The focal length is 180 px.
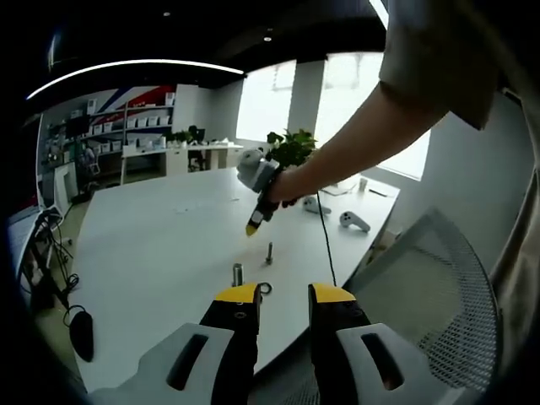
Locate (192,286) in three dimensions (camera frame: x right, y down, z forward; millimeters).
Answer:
(-191, 172, 321)

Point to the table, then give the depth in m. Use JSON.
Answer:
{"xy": [152, 254], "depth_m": 0.375}

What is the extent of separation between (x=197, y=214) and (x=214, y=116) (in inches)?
214.94

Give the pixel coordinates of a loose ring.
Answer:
(265, 288)

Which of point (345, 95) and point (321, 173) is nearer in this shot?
point (321, 173)

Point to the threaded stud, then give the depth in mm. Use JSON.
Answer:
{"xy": [269, 254], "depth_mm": 424}

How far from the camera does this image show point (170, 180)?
3.162ft

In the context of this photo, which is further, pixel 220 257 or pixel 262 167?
pixel 220 257

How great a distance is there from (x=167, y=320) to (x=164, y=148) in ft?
10.77

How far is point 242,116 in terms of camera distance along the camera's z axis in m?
4.04

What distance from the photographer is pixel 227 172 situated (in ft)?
4.16

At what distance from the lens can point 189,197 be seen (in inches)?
29.57

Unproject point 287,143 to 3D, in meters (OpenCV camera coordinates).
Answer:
(0.034, -0.401, 1.087)

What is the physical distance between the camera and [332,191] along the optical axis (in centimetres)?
112.4

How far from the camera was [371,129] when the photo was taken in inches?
8.08

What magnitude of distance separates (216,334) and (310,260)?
43.5 centimetres

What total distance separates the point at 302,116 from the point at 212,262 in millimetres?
3006

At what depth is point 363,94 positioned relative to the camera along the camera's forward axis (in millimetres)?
2128

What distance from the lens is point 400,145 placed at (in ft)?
0.66

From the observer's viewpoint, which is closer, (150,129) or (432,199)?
(432,199)
